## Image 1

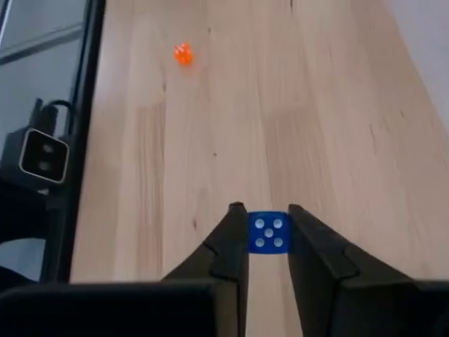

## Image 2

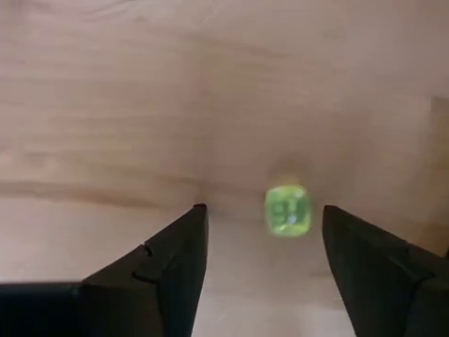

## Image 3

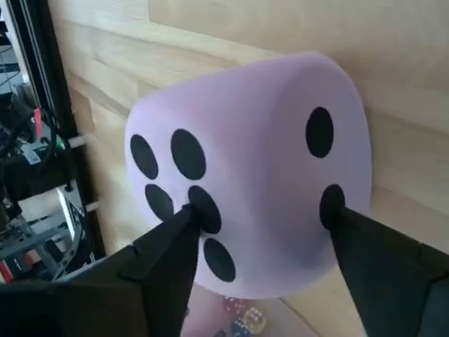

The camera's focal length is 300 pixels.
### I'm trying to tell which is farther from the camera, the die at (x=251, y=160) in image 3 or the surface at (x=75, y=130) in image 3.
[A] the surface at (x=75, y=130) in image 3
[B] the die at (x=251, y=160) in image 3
A

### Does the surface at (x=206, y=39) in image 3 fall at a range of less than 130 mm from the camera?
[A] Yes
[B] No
B

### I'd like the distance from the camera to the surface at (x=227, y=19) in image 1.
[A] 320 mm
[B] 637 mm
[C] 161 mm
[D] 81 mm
A

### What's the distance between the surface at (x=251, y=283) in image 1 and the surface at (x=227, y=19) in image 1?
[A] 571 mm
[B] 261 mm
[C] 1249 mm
B

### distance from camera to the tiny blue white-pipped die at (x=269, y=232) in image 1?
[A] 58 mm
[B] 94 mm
B

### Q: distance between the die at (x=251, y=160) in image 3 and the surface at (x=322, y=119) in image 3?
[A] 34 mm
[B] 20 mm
A

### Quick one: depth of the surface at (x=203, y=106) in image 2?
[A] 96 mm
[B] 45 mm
A

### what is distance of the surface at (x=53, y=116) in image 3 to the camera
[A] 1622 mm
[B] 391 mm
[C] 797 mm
B

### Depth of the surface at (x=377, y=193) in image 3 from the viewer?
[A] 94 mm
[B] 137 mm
B

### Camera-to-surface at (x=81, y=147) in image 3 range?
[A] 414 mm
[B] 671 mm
A

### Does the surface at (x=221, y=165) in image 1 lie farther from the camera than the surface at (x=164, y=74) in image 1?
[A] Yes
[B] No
B

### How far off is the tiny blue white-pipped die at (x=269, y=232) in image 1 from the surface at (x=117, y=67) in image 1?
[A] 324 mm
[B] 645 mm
A

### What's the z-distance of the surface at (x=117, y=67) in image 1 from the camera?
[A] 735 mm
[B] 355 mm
B

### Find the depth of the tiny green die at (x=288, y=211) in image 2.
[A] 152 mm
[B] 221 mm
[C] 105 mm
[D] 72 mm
C

